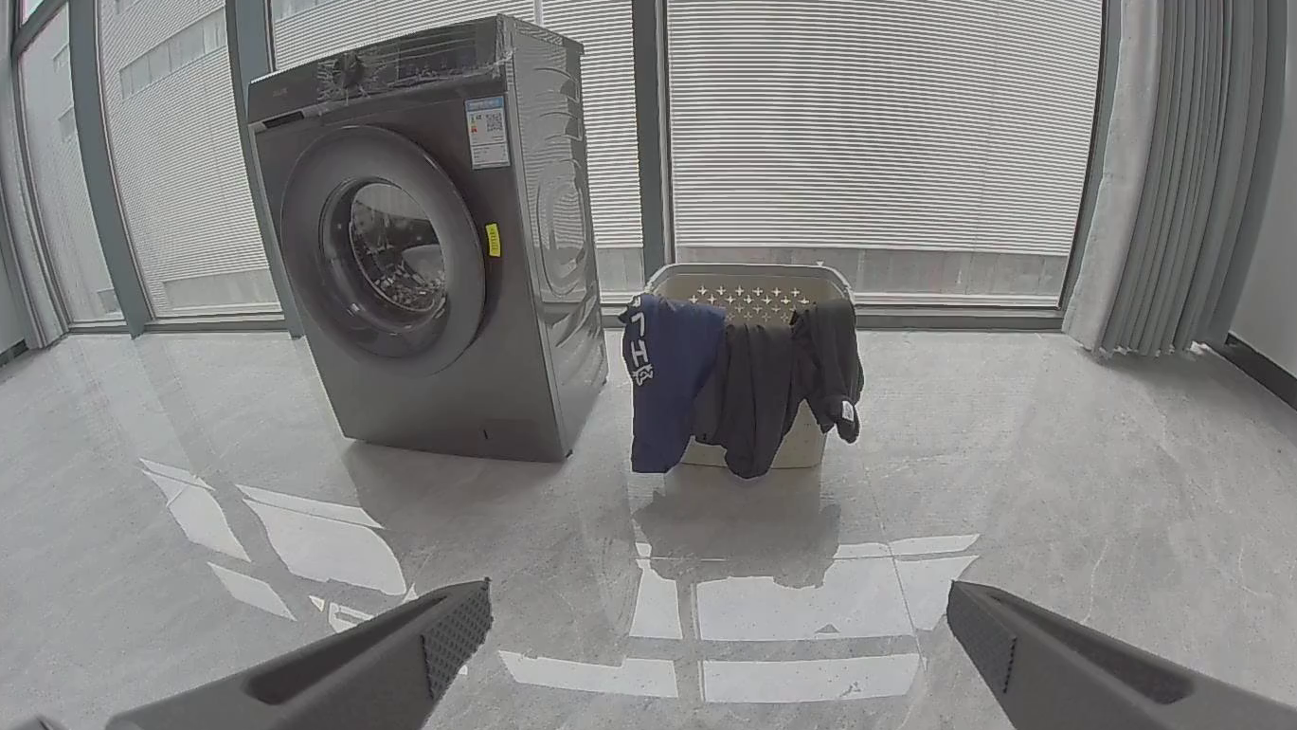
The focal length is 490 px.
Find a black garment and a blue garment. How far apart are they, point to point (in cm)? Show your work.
Black garment: pixel (828, 357), depth ≈ 79.4 cm
Blue garment: pixel (670, 337), depth ≈ 82.0 cm
Gap in the image plane ≈ 26.2 cm
Depth gap = 82.0 - 79.4 = 2.6 cm
Total distance = sqrt(gap in the image plane^2 + depth gap^2) = sqrt(26.2^2 + 2.6^2) = 26.3 cm
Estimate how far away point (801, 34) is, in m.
1.294
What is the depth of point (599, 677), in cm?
58.2
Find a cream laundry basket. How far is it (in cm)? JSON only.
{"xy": [751, 292], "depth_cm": 106.6}
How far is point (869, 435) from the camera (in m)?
1.067
